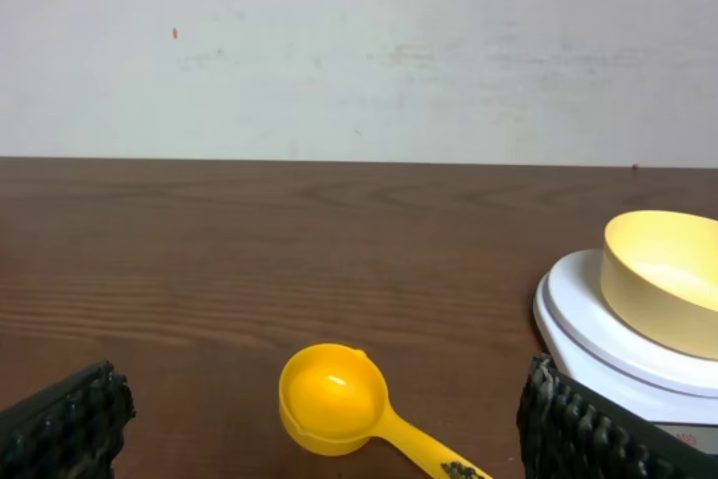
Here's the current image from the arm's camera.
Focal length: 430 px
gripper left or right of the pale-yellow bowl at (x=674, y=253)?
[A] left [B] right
[A] left

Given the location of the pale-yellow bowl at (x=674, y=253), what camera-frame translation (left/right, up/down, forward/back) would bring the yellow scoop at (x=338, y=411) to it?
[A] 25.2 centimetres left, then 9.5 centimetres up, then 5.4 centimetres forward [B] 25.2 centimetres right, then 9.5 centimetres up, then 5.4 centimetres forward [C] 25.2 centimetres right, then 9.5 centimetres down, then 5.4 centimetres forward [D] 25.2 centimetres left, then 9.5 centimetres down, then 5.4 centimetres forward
[B] 25.2 centimetres right, then 9.5 centimetres up, then 5.4 centimetres forward

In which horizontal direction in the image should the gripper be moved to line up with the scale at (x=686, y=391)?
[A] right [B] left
[A] right

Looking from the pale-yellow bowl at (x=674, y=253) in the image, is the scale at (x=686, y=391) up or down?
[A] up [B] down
[B] down

